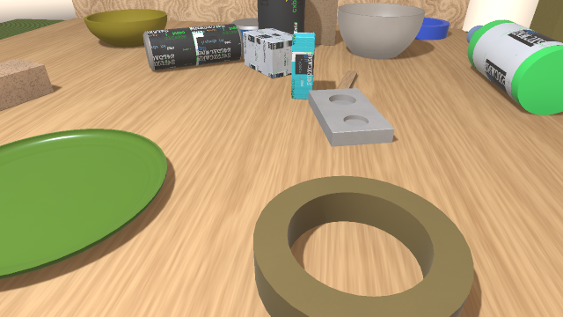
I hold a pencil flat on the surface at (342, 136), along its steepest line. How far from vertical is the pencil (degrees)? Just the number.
1

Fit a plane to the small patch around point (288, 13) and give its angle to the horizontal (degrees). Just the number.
90

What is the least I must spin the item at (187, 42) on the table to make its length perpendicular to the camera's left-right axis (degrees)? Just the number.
66

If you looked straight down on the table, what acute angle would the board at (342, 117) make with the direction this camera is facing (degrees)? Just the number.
8

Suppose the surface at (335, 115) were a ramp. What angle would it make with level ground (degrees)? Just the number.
0

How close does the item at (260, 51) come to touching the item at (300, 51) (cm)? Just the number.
5.1

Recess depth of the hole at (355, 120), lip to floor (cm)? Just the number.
0.4

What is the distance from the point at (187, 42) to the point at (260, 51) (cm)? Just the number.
10.2

